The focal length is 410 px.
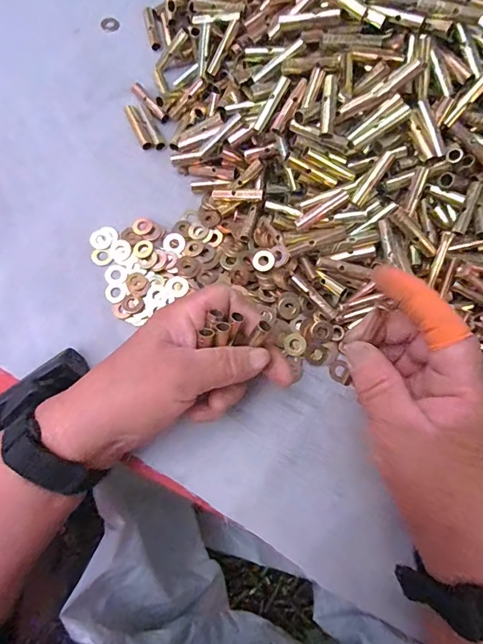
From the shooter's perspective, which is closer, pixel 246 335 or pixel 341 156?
pixel 246 335

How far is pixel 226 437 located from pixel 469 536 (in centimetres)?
15.5

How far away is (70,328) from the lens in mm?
307

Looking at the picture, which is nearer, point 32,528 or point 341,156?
point 32,528

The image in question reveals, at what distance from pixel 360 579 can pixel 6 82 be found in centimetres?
47.6

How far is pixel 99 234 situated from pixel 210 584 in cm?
42.9

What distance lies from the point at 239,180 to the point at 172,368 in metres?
0.176

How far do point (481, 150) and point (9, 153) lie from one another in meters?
0.370

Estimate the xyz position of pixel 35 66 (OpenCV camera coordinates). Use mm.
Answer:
(-181, -224, 360)

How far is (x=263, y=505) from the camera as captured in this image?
28.4cm

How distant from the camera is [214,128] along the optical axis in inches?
13.10

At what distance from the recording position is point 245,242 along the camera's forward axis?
32.7 centimetres

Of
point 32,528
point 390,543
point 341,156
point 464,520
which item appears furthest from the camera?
point 341,156

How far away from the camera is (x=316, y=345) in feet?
1.027

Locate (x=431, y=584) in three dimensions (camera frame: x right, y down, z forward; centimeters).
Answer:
(9.7, 13.4, 21.4)

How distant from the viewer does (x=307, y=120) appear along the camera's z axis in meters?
0.295

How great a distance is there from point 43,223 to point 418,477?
0.315m

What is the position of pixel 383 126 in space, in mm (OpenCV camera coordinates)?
(101, -139, 291)

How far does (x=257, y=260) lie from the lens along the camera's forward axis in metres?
0.320

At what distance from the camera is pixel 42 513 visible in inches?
9.64

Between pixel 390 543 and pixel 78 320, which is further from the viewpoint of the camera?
pixel 78 320

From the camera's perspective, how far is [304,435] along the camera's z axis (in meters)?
0.295

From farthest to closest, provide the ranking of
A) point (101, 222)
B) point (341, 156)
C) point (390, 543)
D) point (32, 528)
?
point (101, 222), point (341, 156), point (390, 543), point (32, 528)
